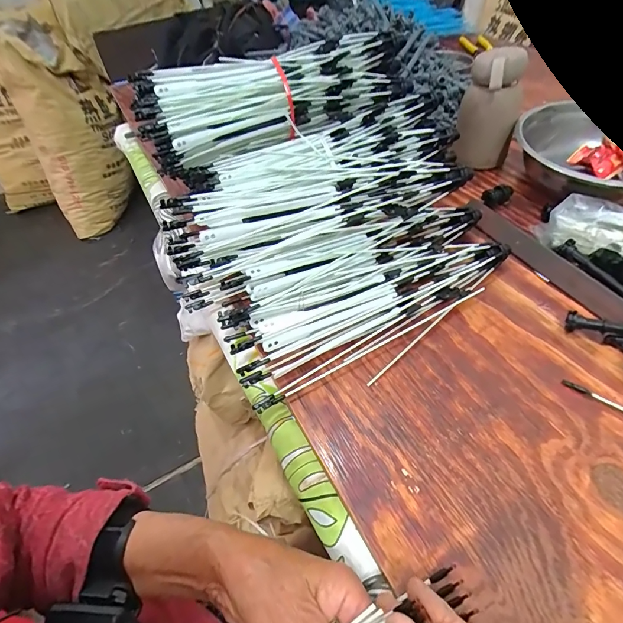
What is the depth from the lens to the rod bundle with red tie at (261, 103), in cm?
46.4
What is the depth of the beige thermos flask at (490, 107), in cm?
52.7
